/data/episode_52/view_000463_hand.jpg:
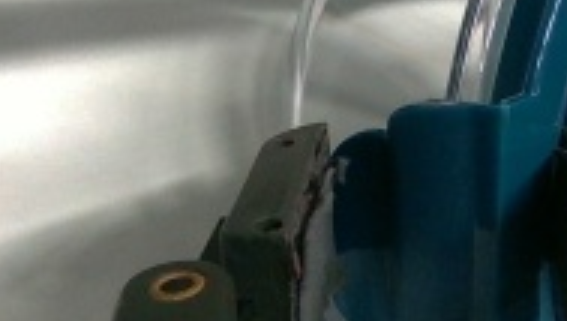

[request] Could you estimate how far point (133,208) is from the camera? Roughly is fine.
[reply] about 6 in
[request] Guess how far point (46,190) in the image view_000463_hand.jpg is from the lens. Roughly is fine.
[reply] about 6 in
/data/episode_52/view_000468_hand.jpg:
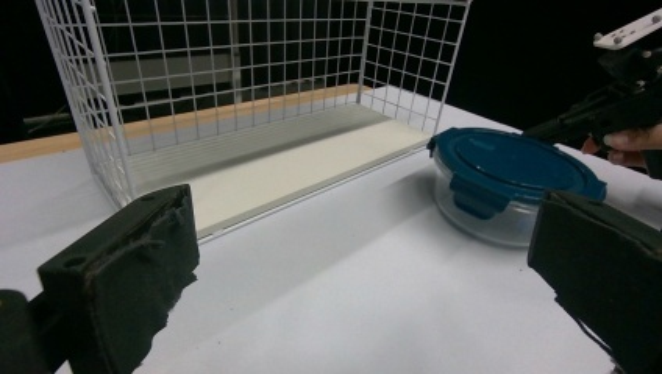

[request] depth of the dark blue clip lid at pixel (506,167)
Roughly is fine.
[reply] about 13 in
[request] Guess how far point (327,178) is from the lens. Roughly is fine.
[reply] about 14 in
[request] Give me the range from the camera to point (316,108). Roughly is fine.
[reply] about 21 in
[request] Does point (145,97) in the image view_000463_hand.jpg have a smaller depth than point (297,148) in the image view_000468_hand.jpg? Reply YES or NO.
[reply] YES
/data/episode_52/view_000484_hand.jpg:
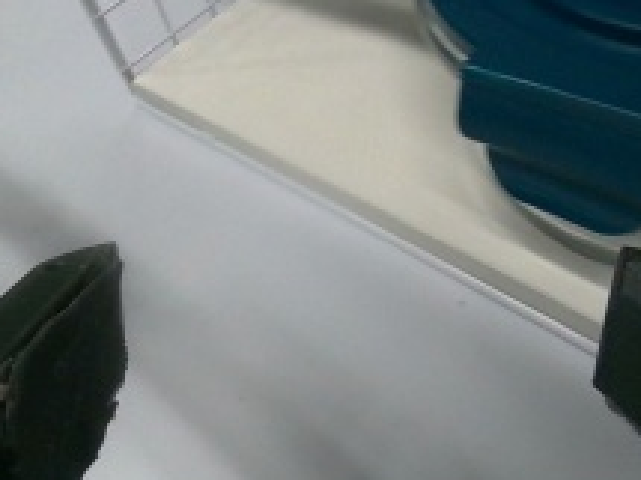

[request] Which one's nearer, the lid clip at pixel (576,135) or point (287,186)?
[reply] the lid clip at pixel (576,135)
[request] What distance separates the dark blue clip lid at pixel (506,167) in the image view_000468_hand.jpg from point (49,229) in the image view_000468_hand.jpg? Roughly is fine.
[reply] about 16 in
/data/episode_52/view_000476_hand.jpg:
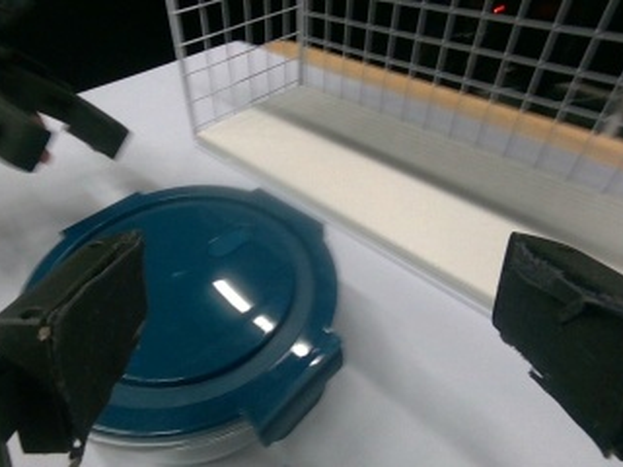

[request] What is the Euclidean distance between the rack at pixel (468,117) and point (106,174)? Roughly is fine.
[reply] about 14 in
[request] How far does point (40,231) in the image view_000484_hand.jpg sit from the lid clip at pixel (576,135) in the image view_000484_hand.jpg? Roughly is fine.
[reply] about 8 in
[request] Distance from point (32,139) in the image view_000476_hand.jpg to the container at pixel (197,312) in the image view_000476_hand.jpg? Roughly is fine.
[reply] about 4 in
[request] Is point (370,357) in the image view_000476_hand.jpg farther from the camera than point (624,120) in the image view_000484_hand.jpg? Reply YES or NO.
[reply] YES
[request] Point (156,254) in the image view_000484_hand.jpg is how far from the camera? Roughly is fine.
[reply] about 9 in
